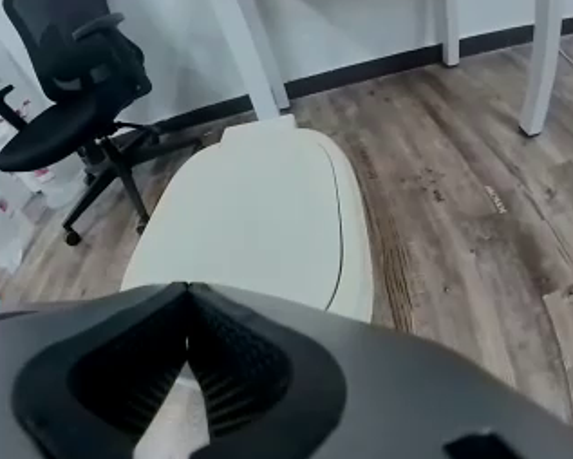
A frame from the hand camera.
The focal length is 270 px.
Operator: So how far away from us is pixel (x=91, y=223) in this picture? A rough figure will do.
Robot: 95 cm
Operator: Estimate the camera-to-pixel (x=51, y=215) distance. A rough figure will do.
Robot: 104 cm
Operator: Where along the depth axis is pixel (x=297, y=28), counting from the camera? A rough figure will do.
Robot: 90 cm
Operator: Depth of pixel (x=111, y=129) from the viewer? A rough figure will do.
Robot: 82 cm
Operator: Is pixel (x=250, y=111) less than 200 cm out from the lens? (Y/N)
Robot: Y
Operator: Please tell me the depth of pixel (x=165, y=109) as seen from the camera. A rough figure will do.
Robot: 113 cm
